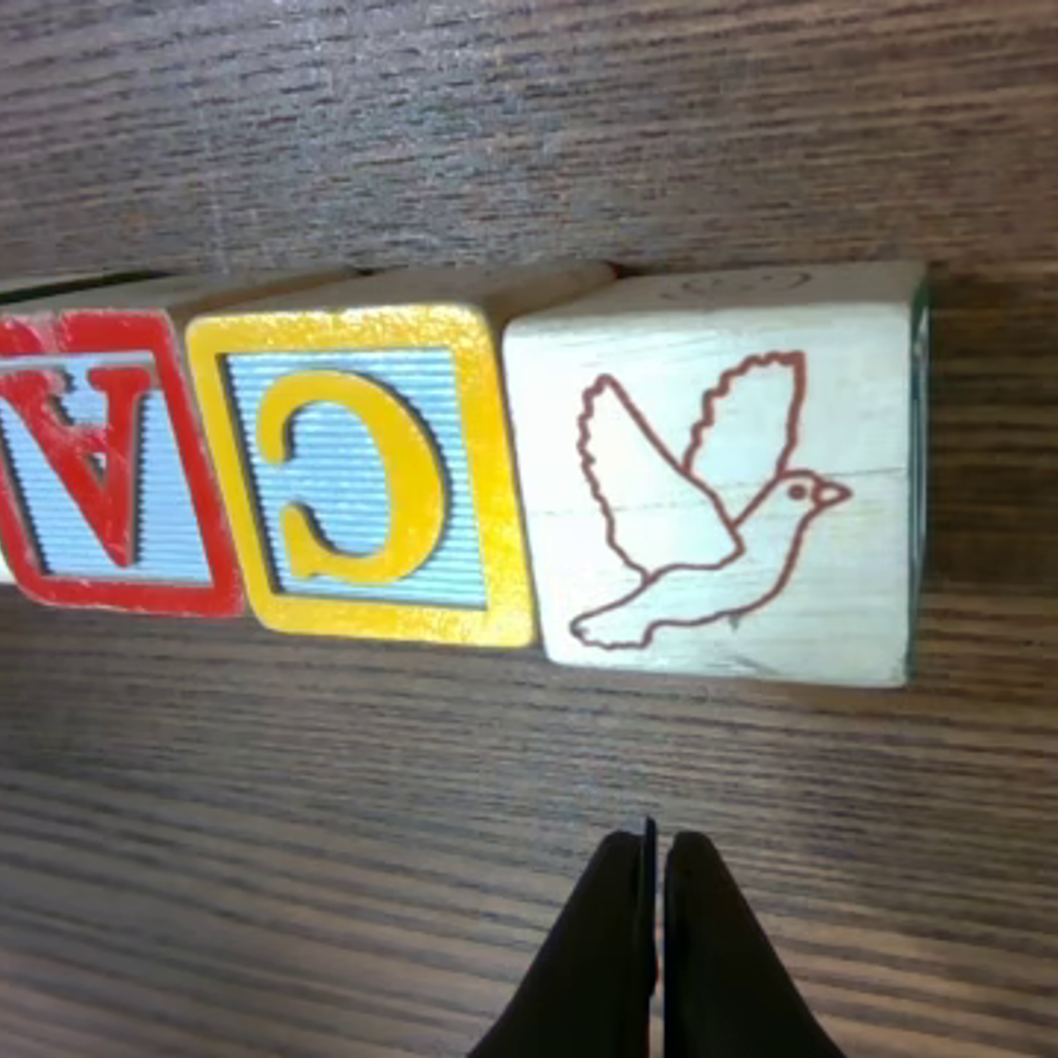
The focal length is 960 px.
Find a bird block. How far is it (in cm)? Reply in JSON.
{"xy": [715, 392], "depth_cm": 6.8}
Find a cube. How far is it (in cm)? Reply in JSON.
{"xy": [63, 365], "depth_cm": 8.6}
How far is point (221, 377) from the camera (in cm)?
8.0
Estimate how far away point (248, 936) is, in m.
0.153
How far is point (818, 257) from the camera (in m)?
0.090
